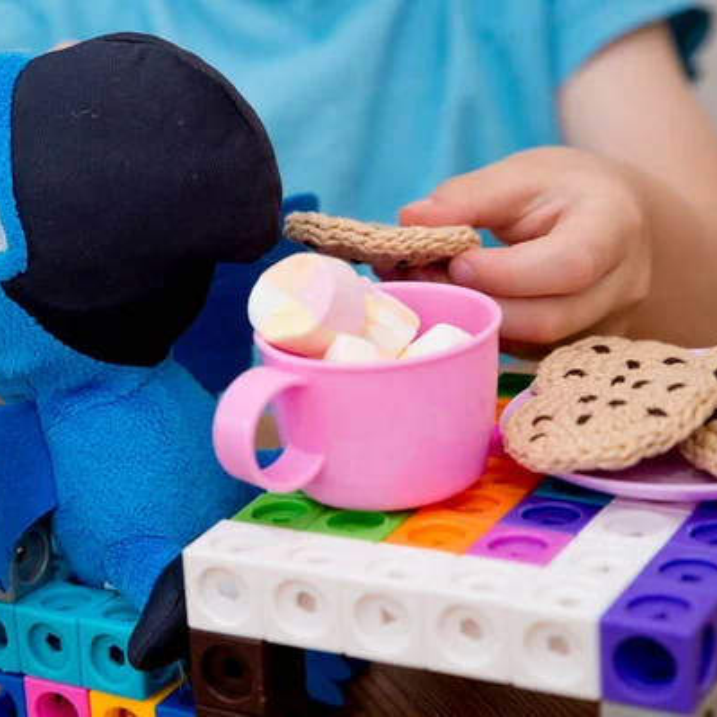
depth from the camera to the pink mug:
18.4 in
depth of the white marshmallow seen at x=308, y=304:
18.7 in
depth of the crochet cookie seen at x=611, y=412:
19.0 in
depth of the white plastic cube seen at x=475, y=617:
17.1 in
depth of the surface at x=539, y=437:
19.1 in
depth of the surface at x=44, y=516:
21.1 in
